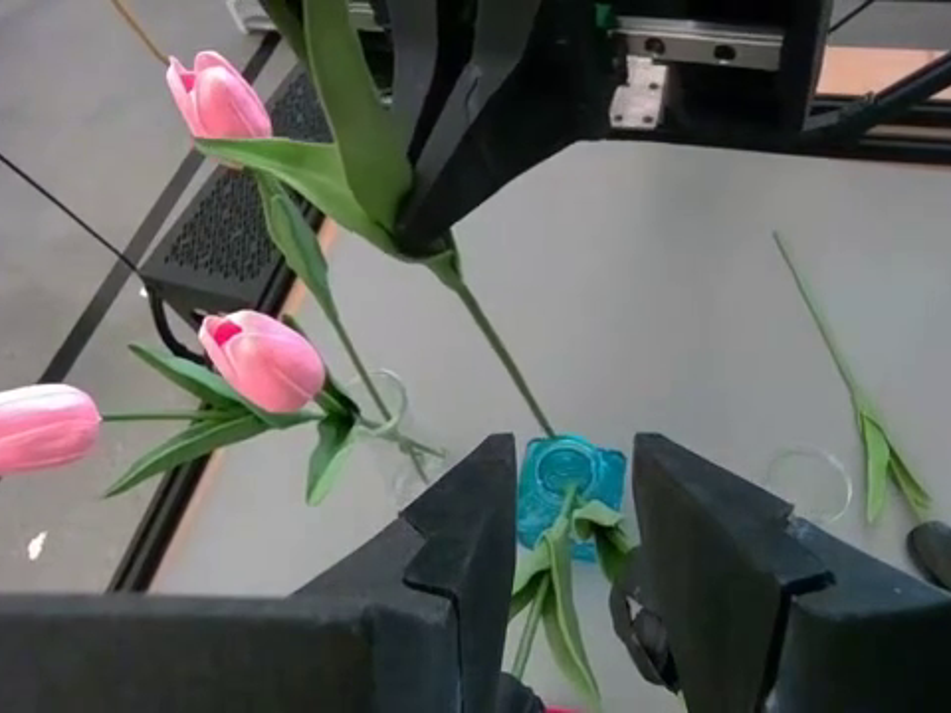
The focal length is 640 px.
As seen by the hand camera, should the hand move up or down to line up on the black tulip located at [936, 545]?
down
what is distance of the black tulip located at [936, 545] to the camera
0.429 meters
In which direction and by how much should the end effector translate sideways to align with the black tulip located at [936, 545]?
right: 0.272 meters
